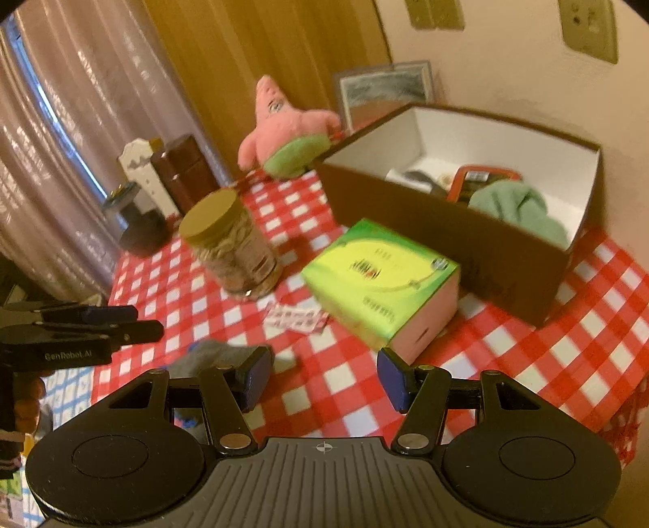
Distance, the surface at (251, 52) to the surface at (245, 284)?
54.2 centimetres

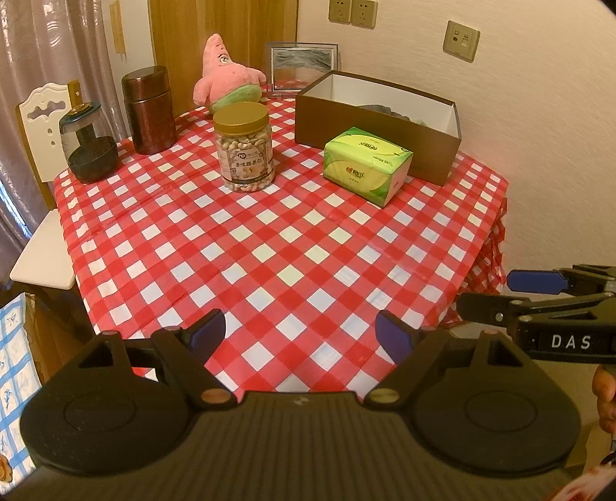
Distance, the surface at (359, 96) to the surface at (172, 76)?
51.6 centimetres

